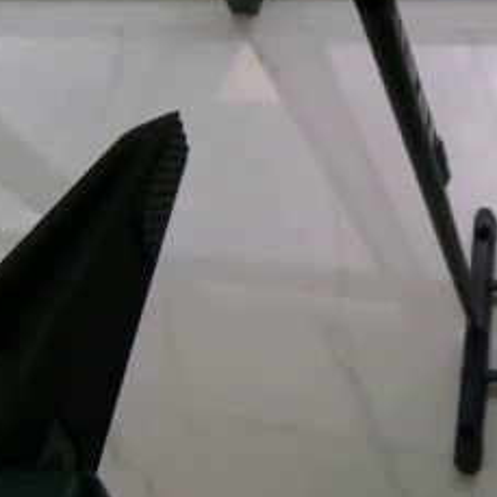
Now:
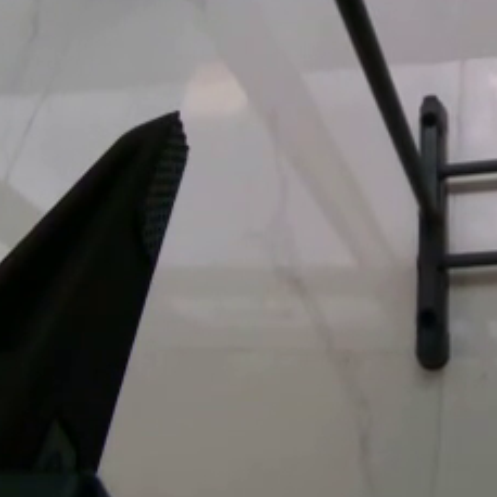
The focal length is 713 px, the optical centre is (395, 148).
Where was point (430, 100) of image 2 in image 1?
[484, 213]
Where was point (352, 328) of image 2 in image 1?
[398, 424]
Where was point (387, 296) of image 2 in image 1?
[431, 397]
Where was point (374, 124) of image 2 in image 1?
[430, 224]
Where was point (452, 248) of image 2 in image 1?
[493, 362]
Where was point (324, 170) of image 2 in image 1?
[381, 264]
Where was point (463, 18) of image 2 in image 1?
out of view
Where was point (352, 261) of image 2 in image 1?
[402, 359]
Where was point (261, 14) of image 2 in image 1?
[330, 90]
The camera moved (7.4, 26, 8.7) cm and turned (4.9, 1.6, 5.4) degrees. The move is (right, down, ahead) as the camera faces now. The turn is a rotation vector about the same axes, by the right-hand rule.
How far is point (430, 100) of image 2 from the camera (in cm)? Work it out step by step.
Match in image 1: (484, 213)
Lens distortion: small
Without the rotation = (484, 213) rotated by (-4.9, -1.6, -5.4) degrees = (473, 267)
Shift in y = 267 - 100 = 167 px
Pixels from centre = 267 - 148 = 119 px
Depth = (focal length * move down - pixels from centre * move ahead) / shift = (713 * 26 - 119 * 8.7) / 167 = (18538 - 1035.3) / 167 = 17502.7 / 167 = 104.8 cm
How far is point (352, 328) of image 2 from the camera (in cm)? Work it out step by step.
Match in image 1: (398, 424)
Lens distortion: small
Without the rotation = (398, 424) rotated by (-4.9, -1.6, -5.4) degrees = (408, 496)
Shift in y = 496 - 328 = 168 px
Pixels from centre = 496 - 148 = 348 px
Depth = (focal length * move down - pixels from centre * move ahead) / shift = (713 * 26 - 348 * 8.7) / 168 = (18538 - 3027.6) / 168 = 15510.4 / 168 = 92.3 cm
